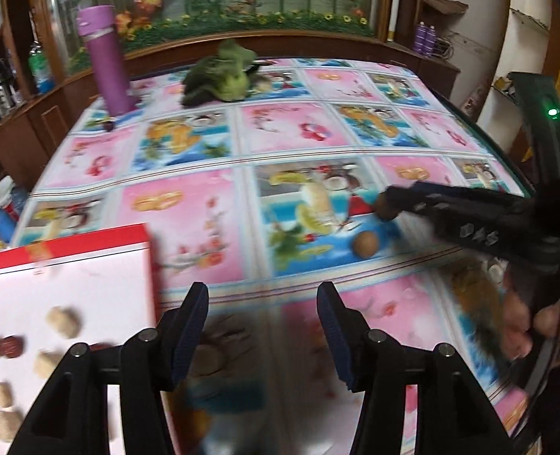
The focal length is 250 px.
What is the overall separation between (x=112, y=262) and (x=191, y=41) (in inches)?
44.70

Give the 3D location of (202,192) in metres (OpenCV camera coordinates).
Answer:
(-0.074, -0.034, 0.230)

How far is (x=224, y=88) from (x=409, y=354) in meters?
0.38

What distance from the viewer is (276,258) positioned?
19.1 centimetres

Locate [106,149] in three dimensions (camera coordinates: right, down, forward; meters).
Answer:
(-0.246, -0.113, 0.278)

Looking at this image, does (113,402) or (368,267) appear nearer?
(113,402)

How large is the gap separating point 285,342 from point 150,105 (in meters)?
0.42

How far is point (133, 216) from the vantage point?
209mm

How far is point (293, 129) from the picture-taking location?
0.30 metres

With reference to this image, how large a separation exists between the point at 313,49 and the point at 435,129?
996 mm

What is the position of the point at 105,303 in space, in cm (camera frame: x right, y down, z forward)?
(-13.3, 5.9, 15.0)

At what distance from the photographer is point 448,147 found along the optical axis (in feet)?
1.05

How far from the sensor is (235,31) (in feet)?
3.00

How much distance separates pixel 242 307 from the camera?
16.6 cm

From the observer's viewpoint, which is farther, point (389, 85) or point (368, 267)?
point (389, 85)

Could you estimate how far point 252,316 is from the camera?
16.3cm

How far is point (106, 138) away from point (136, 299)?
0.936 ft

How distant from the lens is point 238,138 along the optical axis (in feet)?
0.94

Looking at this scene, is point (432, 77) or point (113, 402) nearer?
point (113, 402)

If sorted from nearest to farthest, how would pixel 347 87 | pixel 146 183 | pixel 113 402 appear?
pixel 113 402
pixel 146 183
pixel 347 87

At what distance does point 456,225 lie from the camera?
0.11 meters

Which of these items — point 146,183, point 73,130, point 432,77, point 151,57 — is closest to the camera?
point 146,183

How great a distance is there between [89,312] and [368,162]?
0.32 metres
